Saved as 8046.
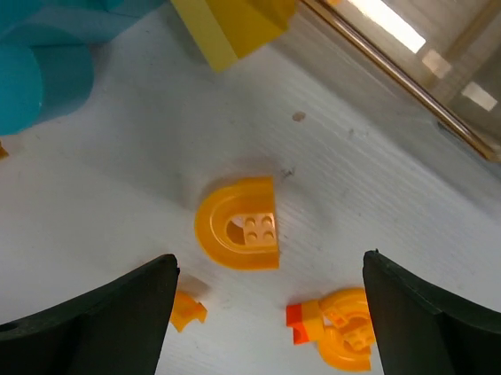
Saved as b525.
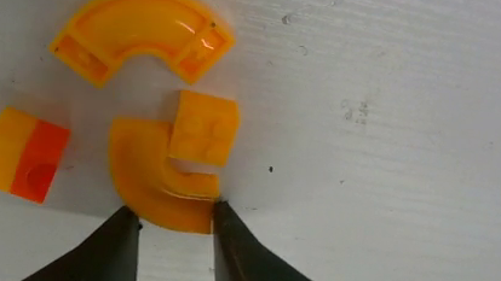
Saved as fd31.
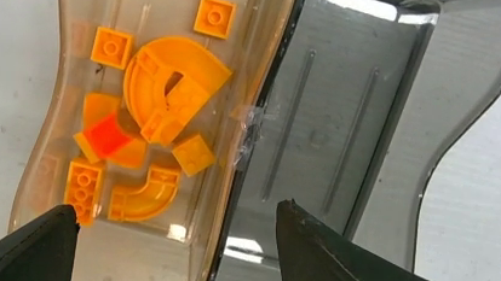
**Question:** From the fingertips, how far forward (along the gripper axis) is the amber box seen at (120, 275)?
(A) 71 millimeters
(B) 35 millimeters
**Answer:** B

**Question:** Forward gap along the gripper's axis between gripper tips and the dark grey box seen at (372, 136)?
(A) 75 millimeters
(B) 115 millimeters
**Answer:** A

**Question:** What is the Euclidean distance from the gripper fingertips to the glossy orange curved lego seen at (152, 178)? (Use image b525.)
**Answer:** 16 millimeters.

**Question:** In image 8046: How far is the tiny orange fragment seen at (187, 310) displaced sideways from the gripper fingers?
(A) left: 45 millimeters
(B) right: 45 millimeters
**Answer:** A

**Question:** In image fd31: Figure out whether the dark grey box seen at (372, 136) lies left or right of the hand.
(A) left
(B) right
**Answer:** B

